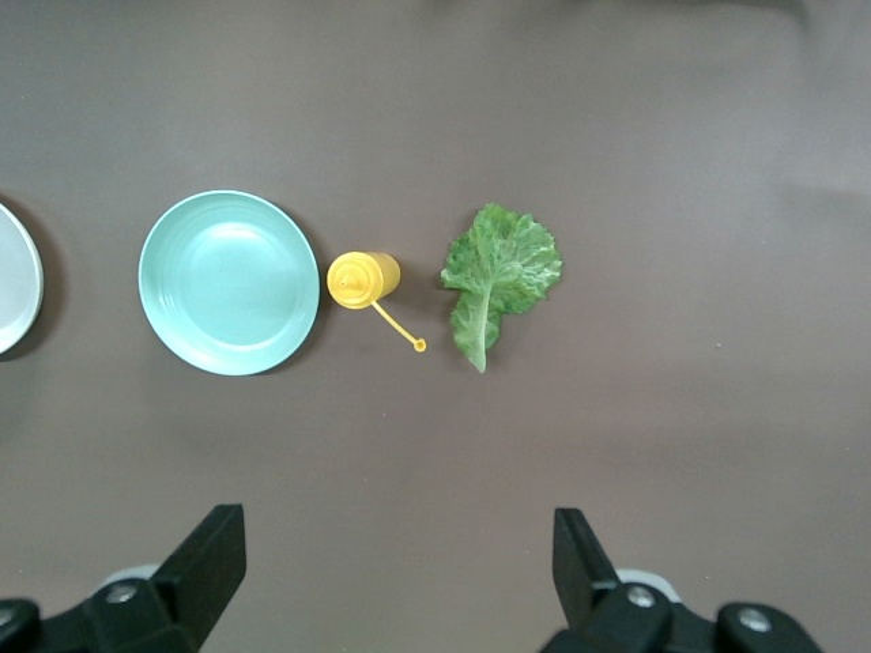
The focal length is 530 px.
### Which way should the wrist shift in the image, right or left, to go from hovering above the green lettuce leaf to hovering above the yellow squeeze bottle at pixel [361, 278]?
Left.

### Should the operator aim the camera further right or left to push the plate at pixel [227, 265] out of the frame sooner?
Right.

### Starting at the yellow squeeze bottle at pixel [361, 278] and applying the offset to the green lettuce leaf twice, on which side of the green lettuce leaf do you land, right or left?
Right.

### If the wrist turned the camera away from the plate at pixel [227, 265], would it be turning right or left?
Right.

